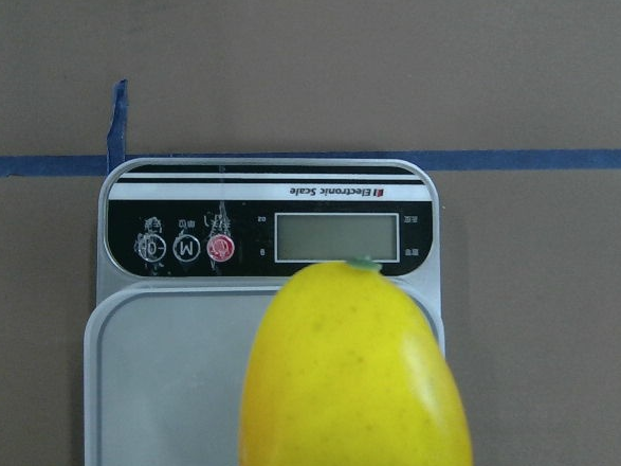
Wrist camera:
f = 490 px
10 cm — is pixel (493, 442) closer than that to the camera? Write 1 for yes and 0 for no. 0
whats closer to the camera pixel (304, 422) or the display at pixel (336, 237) That's pixel (304, 422).
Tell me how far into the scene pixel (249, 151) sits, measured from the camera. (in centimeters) Depth: 23.3 cm.
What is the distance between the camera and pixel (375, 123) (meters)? Roughly 0.235 m from the viewpoint.
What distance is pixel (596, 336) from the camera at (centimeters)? Pixel (596, 336) sits about 23.7 cm away.
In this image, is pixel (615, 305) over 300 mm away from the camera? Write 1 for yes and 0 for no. 0
